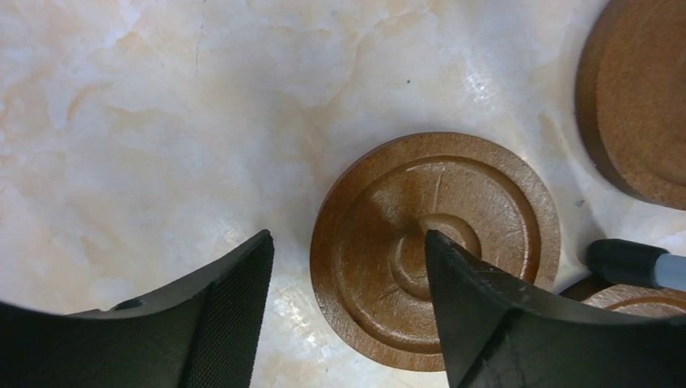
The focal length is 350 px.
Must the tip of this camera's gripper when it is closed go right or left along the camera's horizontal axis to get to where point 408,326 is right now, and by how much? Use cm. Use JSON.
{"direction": "right", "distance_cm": 2.7}

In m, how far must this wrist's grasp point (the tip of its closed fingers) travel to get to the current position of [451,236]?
0.046

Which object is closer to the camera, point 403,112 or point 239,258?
point 239,258

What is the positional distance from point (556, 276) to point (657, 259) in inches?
1.54

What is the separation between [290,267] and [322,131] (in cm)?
6.2

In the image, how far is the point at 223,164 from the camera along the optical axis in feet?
0.481

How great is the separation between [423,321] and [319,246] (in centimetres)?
5.9

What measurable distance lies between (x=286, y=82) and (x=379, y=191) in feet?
0.192

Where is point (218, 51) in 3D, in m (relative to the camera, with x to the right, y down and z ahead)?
(-0.051, -0.056, 0.137)

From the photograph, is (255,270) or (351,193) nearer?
(255,270)

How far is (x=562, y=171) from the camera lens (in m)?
0.156

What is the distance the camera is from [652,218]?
0.163 metres

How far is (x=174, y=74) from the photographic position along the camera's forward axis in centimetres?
13.8

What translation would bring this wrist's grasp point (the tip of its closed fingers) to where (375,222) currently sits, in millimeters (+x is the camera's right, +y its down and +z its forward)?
(11, -7, 0)

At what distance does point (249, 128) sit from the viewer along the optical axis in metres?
0.144

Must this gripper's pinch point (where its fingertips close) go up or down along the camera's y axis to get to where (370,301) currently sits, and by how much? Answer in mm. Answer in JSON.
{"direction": "down", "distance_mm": 28}

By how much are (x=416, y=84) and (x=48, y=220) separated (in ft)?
0.545

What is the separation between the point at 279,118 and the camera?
0.144 metres

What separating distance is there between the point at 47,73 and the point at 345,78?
11.7 centimetres

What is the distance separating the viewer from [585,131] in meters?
0.148

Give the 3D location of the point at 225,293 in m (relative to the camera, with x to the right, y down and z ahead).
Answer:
(-0.032, 0.026, 0.091)

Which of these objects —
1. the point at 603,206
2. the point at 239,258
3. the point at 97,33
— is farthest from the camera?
the point at 603,206

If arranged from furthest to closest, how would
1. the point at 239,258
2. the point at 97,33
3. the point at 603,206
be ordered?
the point at 603,206
the point at 97,33
the point at 239,258

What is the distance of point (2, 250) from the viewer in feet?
0.490

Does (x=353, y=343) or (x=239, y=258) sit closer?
(x=239, y=258)

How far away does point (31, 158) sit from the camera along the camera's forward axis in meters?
0.142

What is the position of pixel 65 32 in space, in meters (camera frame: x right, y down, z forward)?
(-0.109, -0.062, 0.133)
